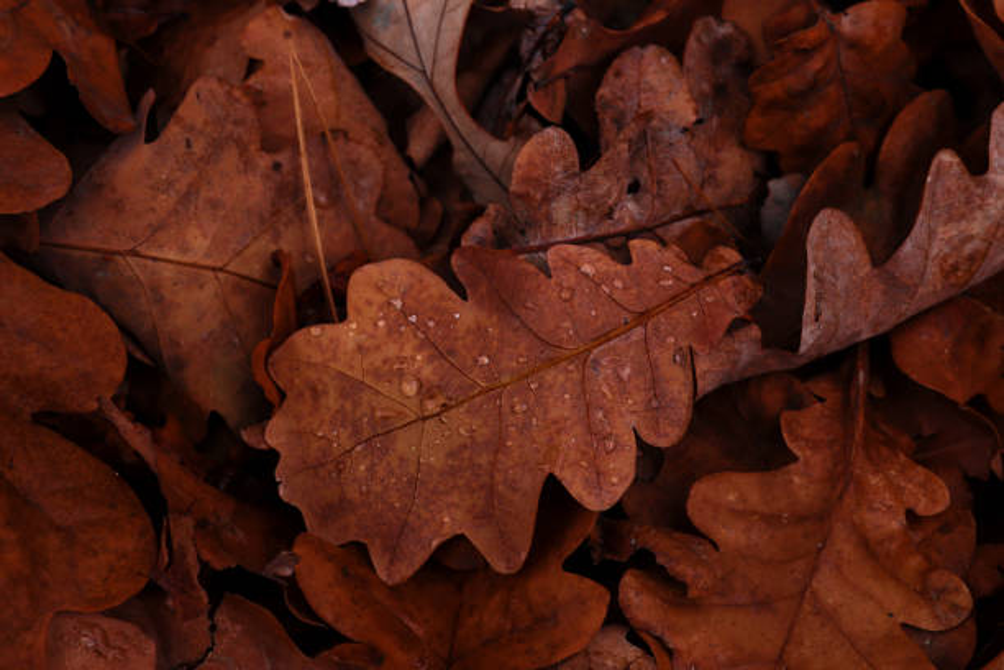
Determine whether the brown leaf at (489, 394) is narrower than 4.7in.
Yes.
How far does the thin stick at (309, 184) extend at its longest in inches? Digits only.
2.3
